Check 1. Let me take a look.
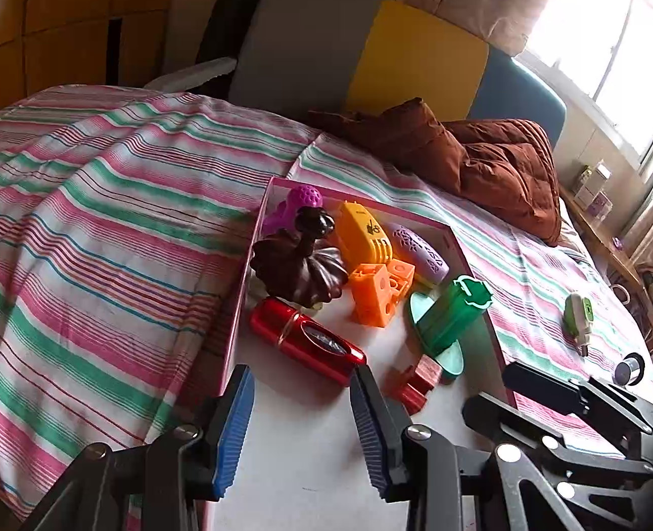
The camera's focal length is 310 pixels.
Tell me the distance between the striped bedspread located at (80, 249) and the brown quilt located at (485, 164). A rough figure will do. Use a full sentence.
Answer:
distance from the striped bedspread located at (80, 249) to the brown quilt located at (485, 164) is roughly 58 cm
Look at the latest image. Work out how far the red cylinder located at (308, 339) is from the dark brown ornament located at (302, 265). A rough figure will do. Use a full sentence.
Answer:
The Euclidean distance from the red cylinder located at (308, 339) to the dark brown ornament located at (302, 265) measures 5 cm.
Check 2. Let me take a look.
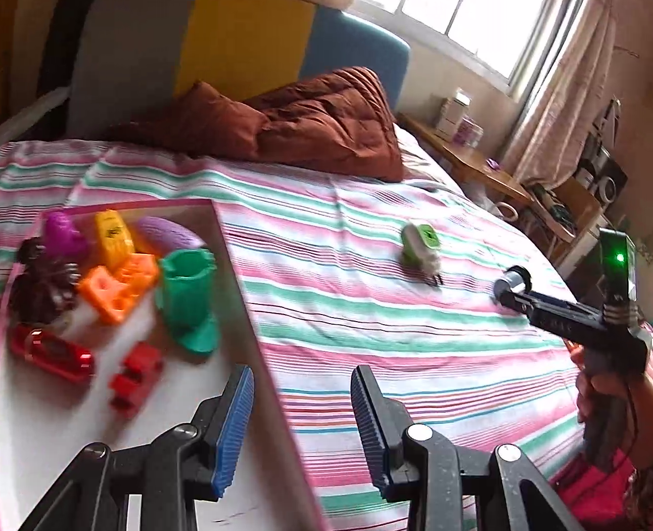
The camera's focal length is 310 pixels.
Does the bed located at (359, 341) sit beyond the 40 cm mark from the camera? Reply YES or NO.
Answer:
NO
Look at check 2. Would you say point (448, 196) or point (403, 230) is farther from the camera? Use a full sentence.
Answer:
Depth comparison of point (448, 196) and point (403, 230): the farther is point (448, 196).
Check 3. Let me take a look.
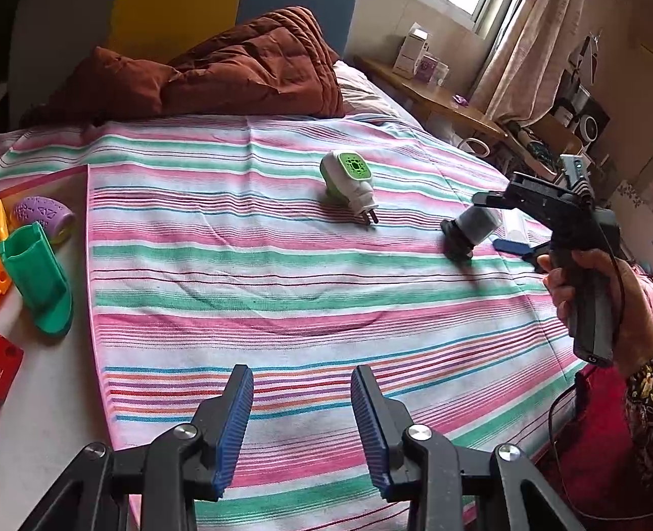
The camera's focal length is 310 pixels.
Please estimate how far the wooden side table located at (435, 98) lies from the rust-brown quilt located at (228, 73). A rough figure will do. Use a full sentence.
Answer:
The actual distance between the wooden side table located at (435, 98) and the rust-brown quilt located at (228, 73) is close to 82 cm.
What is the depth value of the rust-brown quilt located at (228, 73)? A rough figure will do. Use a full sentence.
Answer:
The depth at the rust-brown quilt located at (228, 73) is 37 cm.
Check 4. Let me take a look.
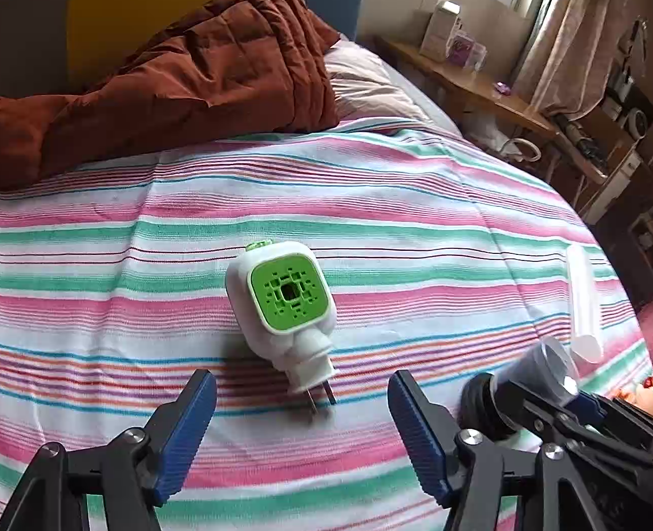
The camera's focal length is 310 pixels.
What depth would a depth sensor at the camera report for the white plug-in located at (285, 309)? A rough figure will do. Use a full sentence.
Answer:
The depth at the white plug-in located at (285, 309) is 15 cm.
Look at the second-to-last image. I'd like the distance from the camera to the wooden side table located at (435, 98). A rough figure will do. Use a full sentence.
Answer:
The depth at the wooden side table located at (435, 98) is 93 cm.
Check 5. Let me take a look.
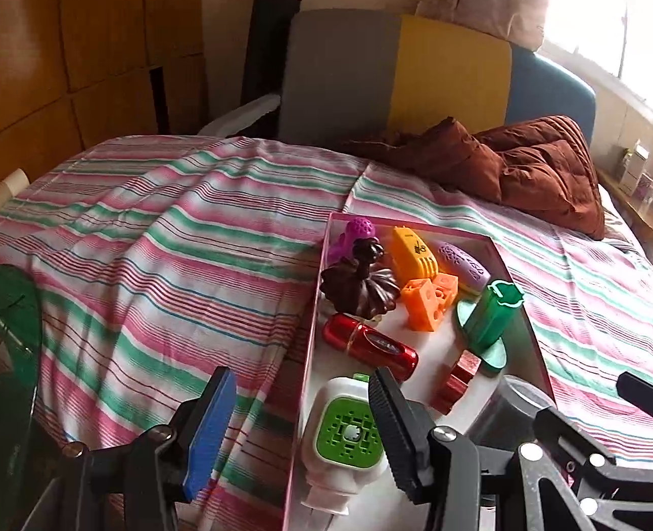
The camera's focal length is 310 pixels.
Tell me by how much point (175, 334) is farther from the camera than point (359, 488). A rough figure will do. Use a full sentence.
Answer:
The depth of point (175, 334) minus the depth of point (359, 488) comes out to 10 cm.
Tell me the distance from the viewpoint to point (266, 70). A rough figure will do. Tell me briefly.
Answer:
Point (266, 70) lies at roughly 97 cm from the camera.
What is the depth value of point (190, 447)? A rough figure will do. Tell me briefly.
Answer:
The depth of point (190, 447) is 6 cm.
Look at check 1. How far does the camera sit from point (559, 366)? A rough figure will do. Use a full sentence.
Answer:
The estimated depth of point (559, 366) from the camera is 28 cm.
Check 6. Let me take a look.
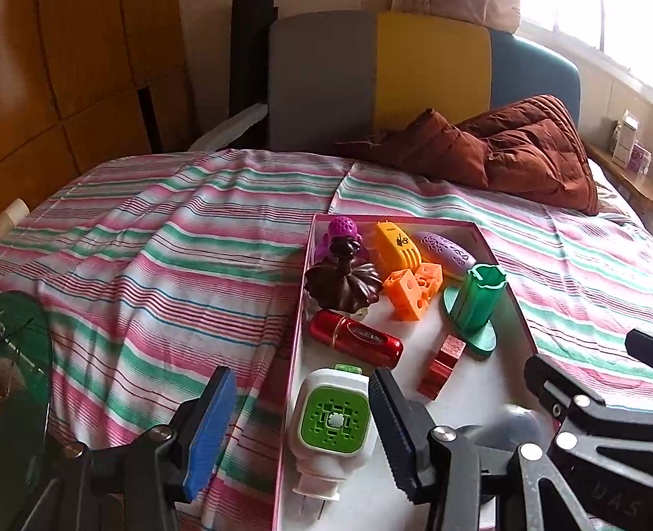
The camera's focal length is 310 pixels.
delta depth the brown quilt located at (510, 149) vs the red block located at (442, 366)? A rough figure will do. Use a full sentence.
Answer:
Seen from the camera, the brown quilt located at (510, 149) lies further off than the red block located at (442, 366) by about 28 cm.
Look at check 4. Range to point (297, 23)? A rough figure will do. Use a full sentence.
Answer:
Seen from the camera, point (297, 23) lies at a depth of 31 cm.
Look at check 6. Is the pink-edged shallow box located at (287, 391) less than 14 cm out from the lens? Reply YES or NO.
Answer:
NO
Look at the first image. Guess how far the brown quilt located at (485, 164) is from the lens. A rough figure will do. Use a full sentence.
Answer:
The distance from the camera to the brown quilt located at (485, 164) is 47 cm.
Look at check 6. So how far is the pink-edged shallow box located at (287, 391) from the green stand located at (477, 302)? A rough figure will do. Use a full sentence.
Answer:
Going straight from the pink-edged shallow box located at (287, 391) to the green stand located at (477, 302) covers 16 cm.
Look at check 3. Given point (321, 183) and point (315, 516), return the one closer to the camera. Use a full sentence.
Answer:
Between point (321, 183) and point (315, 516), the one more in the foreground is point (315, 516).
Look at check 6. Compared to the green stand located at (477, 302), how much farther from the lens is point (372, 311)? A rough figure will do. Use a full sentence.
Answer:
The range offset of point (372, 311) beyond the green stand located at (477, 302) is 5 cm.
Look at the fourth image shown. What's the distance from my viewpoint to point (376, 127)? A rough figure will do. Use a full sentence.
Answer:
From where the picture was taken, point (376, 127) is about 37 cm away.
